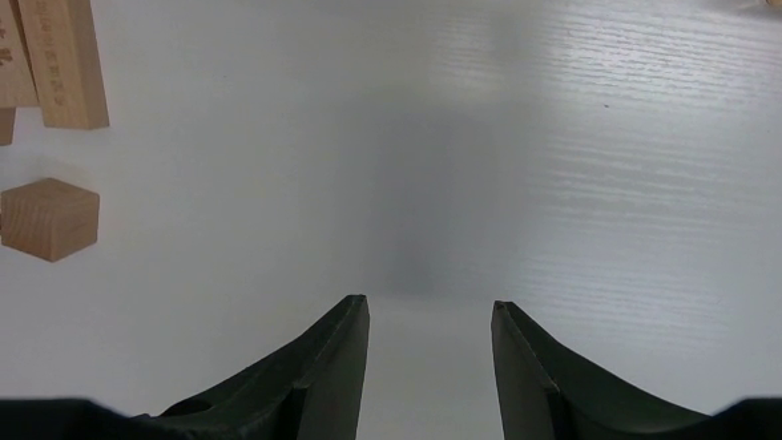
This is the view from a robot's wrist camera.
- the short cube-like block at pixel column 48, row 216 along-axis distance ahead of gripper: 9.4cm.
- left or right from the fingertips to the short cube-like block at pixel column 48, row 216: Left.
